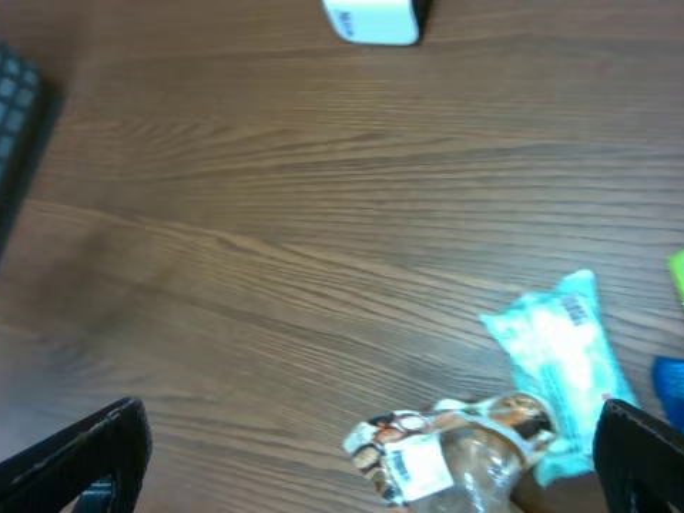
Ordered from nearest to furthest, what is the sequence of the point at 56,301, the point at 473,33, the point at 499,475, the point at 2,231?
1. the point at 499,475
2. the point at 473,33
3. the point at 56,301
4. the point at 2,231

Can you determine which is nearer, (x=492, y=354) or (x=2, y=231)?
(x=492, y=354)

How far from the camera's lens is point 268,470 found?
414 mm

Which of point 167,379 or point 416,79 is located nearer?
point 416,79

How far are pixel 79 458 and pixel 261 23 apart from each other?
0.558 m

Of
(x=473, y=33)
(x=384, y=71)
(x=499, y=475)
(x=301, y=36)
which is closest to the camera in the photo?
(x=499, y=475)

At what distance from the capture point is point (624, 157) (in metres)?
0.340

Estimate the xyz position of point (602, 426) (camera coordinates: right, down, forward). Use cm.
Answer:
(5.3, 3.4, 9.0)

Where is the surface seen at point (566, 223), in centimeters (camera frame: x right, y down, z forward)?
(17.5, -2.6, 34.9)

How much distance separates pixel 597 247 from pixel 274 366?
29.4 centimetres

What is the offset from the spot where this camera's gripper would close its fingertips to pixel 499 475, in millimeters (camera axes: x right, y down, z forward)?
(93, 102, 186)

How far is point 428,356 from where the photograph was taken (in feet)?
1.227

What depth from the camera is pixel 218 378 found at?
0.458 meters

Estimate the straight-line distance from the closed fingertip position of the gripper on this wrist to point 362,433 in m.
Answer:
0.250

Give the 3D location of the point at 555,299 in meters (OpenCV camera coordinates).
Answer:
(0.151, 0.031, 0.319)

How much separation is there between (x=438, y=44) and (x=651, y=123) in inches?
7.91

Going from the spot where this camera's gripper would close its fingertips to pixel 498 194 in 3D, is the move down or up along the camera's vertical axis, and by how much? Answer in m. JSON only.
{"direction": "up", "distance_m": 0.086}

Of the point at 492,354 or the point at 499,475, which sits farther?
the point at 492,354

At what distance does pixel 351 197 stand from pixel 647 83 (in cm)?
26.1

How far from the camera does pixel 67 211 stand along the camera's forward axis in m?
0.618

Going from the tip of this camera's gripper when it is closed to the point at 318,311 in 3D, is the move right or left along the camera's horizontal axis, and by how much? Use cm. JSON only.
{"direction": "left", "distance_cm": 2.6}

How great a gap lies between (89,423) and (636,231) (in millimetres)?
360

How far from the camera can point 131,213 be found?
1.854ft

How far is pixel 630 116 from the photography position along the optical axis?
345 millimetres

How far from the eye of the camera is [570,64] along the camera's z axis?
0.374m

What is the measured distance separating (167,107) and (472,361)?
0.469m

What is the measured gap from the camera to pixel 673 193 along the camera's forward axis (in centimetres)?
32.1
